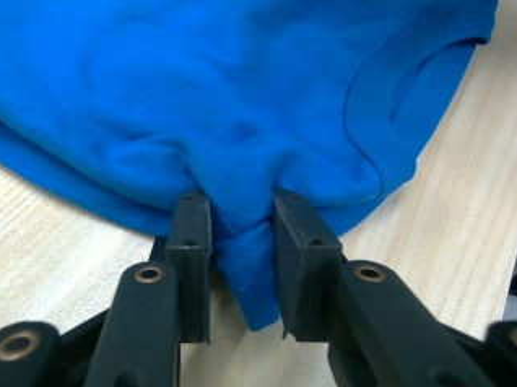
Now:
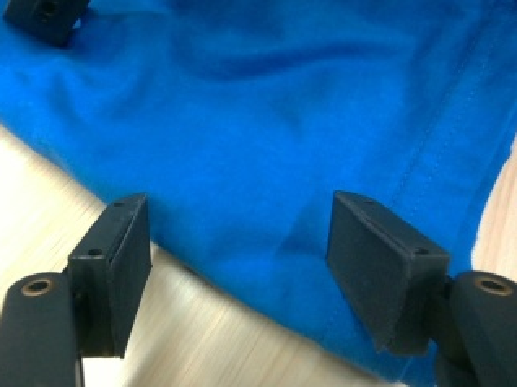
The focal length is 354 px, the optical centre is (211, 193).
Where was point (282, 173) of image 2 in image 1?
[280, 75]
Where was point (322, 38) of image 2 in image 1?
out of view
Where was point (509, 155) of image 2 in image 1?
[459, 83]
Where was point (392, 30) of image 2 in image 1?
out of view
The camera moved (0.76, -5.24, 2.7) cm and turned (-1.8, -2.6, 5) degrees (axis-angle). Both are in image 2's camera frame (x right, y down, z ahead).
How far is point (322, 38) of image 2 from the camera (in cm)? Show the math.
Match in image 1: out of view, so can't triangulate
Depth by eye ≈ 14.5 cm
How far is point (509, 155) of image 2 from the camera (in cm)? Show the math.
Match in image 1: (459, 83)
Lens distortion: small
With the camera's turn undone = (459, 83) rotated by (1.8, 2.6, -5) degrees = (475, 44)
Parallax in y = 44 - 155 = -111 px
Pixels from centre = 44 - 193 = -149 px
Depth = (focal length × move down - pixels from centre × move ahead) / parallax = (354 × (-5.24) - (-149) × 2.7) / (-111) = (-1854.96 - (-402.3)) / (-111) = -1452.66 / (-111) = 13.1 cm
